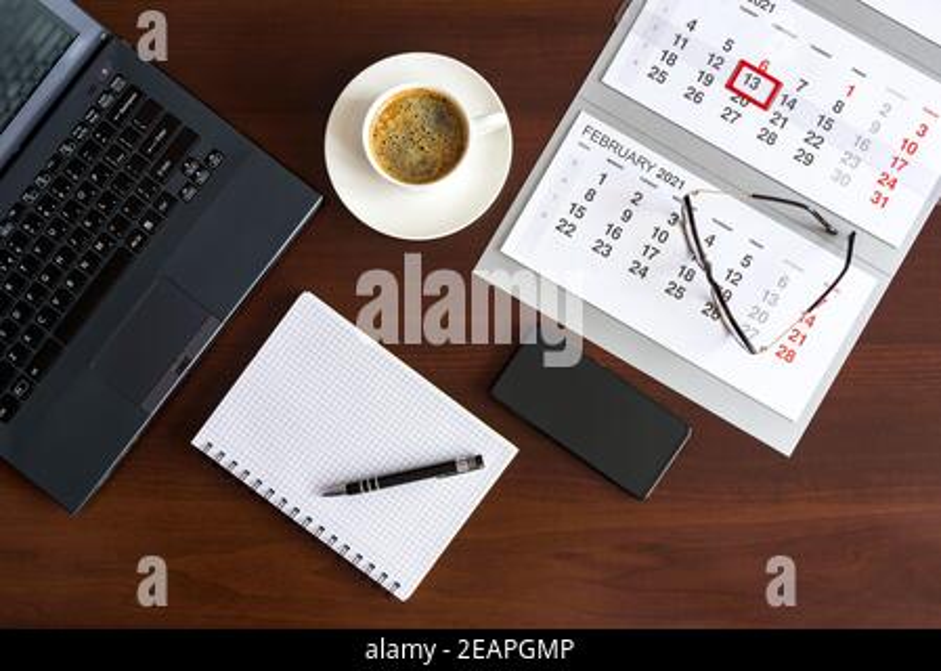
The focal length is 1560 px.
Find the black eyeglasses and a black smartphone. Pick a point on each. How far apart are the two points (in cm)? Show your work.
Black eyeglasses: pixel (724, 294), depth ≈ 126.3 cm
Black smartphone: pixel (594, 416), depth ≈ 125.3 cm
Difference across the image ≈ 14.5 cm
Depth difference = 126.3 − 125.3 = 1.0 cm
Total distance = √(difference across the image² + depth difference²) = √(14.5² + 1.0²) = 14.5 cm
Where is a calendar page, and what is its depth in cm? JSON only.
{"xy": [663, 282], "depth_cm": 126.7}
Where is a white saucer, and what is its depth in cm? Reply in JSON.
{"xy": [392, 198], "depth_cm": 125.0}
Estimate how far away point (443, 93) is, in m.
1.228
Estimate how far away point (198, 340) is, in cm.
125.0
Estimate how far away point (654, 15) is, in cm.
128.3
